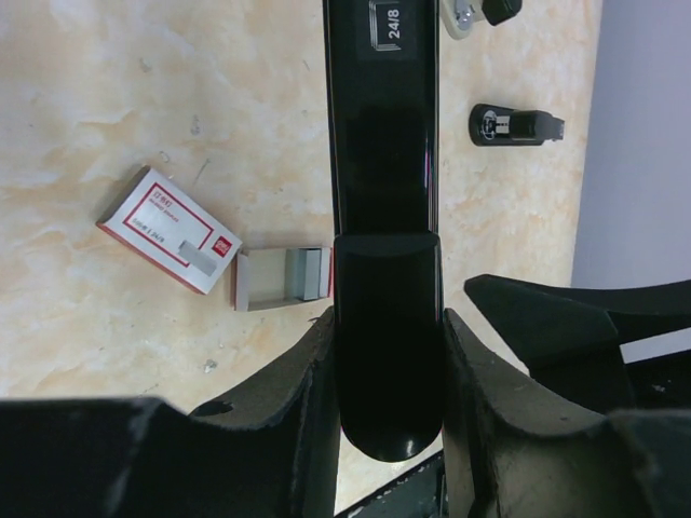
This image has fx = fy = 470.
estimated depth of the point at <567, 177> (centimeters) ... 63
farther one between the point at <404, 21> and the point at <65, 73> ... point at <65, 73>
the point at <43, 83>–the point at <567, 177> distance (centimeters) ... 61
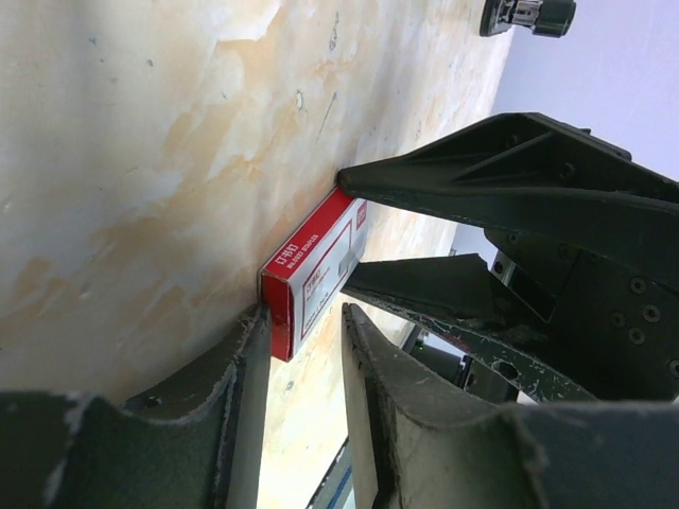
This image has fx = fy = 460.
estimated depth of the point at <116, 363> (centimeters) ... 9
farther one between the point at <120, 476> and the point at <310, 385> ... point at <310, 385>
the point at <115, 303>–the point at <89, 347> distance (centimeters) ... 1
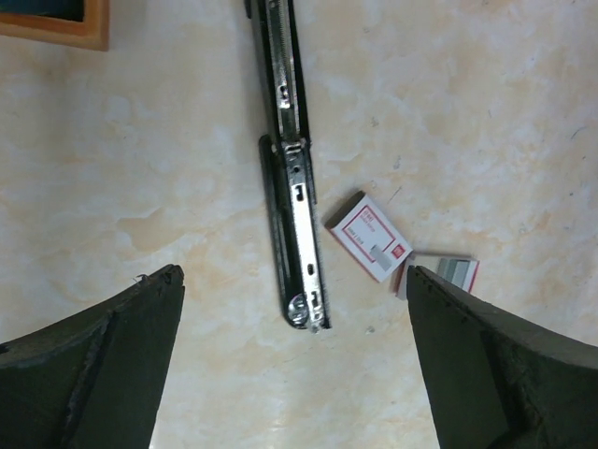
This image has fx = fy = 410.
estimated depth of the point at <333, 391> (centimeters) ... 36
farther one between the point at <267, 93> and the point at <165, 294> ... point at <267, 93>
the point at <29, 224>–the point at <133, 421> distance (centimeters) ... 19
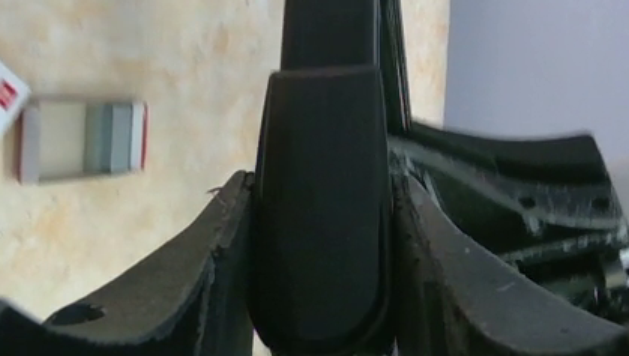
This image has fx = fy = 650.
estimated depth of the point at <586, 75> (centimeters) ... 77
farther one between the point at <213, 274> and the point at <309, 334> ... point at <309, 334>
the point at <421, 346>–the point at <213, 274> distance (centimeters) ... 4
